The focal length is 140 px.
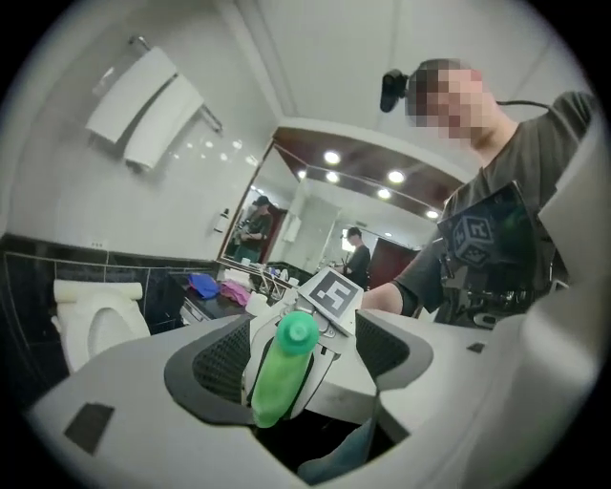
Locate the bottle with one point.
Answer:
(282, 369)

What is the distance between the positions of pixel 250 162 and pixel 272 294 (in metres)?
1.026

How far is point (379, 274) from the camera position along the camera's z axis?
2.173 metres

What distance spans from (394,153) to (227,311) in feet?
4.573

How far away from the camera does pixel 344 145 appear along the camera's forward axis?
0.894 m

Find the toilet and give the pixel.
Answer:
[96, 330]

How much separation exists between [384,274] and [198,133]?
270.9cm

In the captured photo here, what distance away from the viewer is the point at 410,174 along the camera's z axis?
0.814m

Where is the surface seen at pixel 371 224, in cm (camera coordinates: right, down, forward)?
(121.2, -29.4, 236.8)

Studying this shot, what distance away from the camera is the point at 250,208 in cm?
114.5

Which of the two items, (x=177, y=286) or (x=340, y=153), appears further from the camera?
(x=340, y=153)

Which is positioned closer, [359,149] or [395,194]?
[359,149]

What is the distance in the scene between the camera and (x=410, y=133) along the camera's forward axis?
2.148 feet

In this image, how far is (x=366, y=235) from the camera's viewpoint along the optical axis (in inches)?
93.92

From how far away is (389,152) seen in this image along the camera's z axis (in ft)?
2.639

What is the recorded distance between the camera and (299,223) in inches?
93.64

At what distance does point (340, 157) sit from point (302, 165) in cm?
42.9

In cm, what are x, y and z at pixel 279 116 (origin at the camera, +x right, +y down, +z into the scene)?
(-19.4, -103.9, 96.7)

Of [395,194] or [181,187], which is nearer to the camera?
[181,187]
